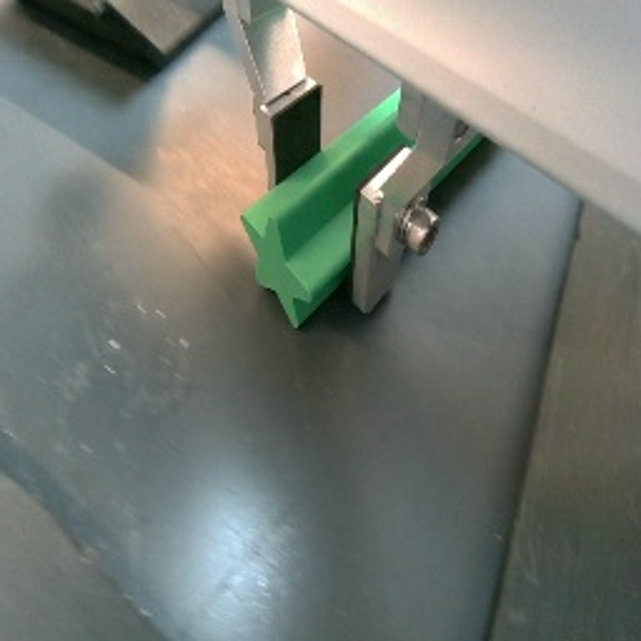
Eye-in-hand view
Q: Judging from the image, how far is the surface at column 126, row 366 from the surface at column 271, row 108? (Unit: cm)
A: About 8.2 cm.
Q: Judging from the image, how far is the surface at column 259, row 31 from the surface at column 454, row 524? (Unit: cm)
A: About 13.0 cm.
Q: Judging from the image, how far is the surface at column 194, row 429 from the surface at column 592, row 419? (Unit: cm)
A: About 11.7 cm.
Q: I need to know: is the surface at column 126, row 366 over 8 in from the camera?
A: No.
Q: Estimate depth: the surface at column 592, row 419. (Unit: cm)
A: About 10.7 cm.
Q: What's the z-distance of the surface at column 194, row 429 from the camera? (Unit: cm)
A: About 12.4 cm.
